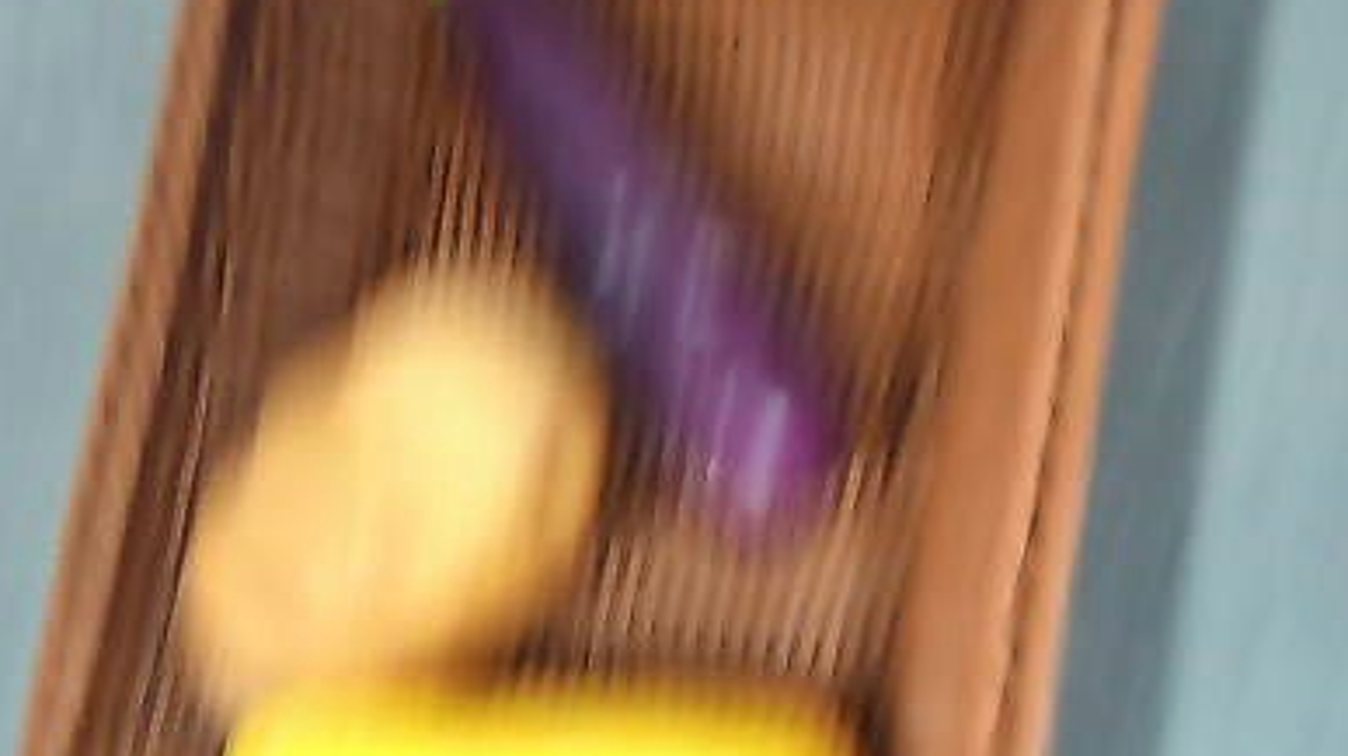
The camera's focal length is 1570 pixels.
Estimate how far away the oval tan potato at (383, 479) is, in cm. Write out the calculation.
Physical size ≈ 8.4 cm
Endpoints: (192, 535), (604, 416)
Size in the image = sqrt((604 - 192)^2 + (535 - 416)^2) = 429 px
Depth = focal length * physical size / size in the image = 1570 * 8.4 / 429 = 30.7 cm
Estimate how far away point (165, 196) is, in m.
0.316
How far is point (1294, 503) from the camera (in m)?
0.328
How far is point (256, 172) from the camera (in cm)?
32.5
